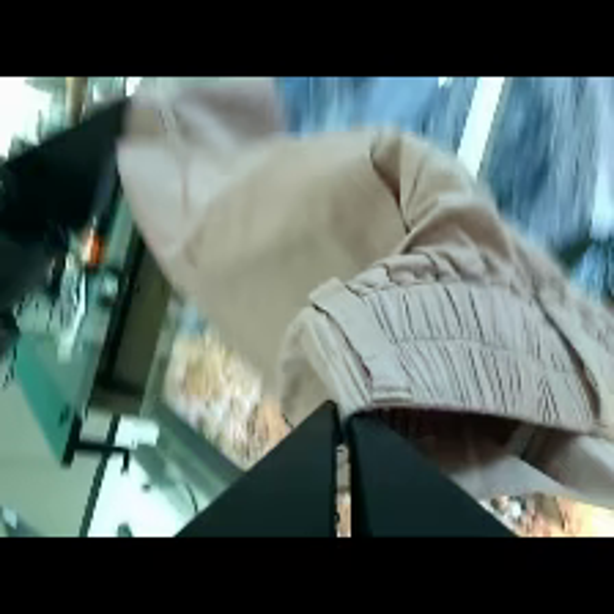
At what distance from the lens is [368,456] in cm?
13.0

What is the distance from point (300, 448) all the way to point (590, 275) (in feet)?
1.211

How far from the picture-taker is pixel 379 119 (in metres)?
0.636

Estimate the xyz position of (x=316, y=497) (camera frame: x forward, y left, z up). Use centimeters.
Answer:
(11.0, -0.9, -2.7)

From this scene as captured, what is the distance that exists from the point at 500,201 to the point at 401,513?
44.7cm

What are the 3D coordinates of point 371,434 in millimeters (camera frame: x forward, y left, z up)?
(141, -23, -21)

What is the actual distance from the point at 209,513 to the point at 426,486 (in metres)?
0.040

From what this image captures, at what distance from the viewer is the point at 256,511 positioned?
10.6 cm

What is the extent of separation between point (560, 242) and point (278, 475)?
0.403 m

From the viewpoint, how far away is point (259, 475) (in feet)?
0.391

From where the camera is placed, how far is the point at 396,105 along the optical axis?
24.45 inches

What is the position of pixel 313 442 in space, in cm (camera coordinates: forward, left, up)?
(13.6, -1.0, -2.2)

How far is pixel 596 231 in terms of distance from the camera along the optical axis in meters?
0.432

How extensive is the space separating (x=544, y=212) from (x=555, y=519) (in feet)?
0.720

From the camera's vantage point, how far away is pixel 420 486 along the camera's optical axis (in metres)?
0.115

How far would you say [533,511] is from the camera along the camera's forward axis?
1.392 feet

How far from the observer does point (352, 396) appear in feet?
0.482
